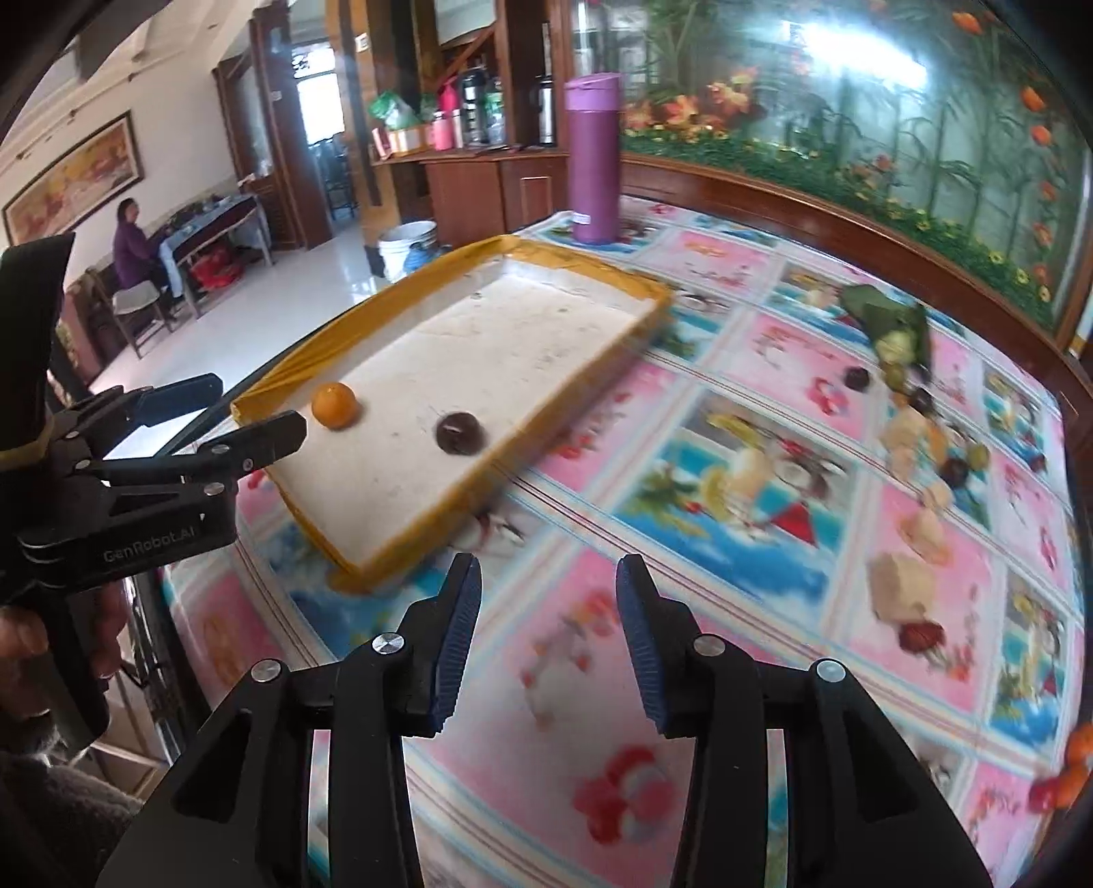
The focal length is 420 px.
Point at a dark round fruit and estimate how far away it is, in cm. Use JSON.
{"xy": [460, 432], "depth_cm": 23.6}
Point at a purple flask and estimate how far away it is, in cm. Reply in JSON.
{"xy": [595, 157], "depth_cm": 38.7}
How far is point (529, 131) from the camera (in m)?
1.248
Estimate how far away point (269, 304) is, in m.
2.251
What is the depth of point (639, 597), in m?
0.096
